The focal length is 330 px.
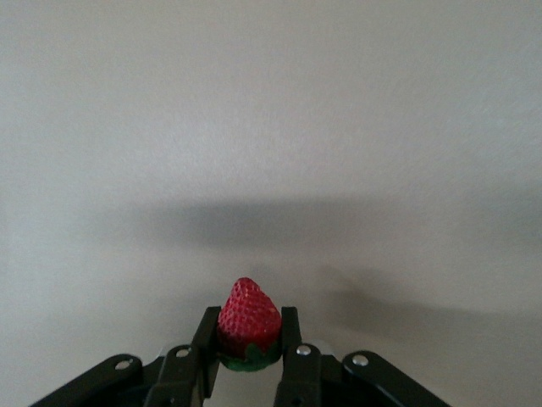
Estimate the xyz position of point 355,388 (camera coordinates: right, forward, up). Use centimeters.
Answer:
(2.6, 10.2, -5.8)

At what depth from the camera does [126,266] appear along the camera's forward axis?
251 mm

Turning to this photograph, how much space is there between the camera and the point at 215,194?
0.707 feet

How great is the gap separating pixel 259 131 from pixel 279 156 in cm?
2.0

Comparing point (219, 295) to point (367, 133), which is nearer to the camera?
point (367, 133)

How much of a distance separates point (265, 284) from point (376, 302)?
67 mm

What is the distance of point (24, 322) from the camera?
300mm

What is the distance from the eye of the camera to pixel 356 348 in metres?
0.188

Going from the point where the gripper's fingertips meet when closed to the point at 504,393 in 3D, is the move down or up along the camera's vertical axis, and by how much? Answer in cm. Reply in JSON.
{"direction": "down", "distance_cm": 3.4}

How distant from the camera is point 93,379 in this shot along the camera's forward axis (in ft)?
0.332

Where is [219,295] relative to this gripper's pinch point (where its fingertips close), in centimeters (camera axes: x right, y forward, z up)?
(-2.5, 5.7, -0.1)

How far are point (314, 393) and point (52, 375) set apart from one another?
1.018 feet

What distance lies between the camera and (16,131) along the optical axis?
29.0 centimetres

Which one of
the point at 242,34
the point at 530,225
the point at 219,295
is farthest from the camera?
the point at 219,295

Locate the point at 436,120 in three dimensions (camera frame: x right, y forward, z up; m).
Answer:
(0.082, 0.163, 0.042)

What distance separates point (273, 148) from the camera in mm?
197

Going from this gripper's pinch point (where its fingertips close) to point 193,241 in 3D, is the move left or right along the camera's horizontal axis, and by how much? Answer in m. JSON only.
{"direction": "left", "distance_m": 0.044}

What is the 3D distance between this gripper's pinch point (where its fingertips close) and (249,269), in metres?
0.050

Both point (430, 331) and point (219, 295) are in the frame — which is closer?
point (430, 331)

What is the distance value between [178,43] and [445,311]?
0.228m

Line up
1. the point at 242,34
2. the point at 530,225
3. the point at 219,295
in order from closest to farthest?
1. the point at 530,225
2. the point at 242,34
3. the point at 219,295

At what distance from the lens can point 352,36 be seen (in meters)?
0.175

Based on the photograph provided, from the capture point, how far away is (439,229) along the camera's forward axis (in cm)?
16.6

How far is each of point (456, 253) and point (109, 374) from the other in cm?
15.9

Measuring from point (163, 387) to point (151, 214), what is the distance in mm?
164

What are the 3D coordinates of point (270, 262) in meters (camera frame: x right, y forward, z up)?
(-0.002, 0.204, -0.036)

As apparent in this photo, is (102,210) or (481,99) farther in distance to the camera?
(102,210)
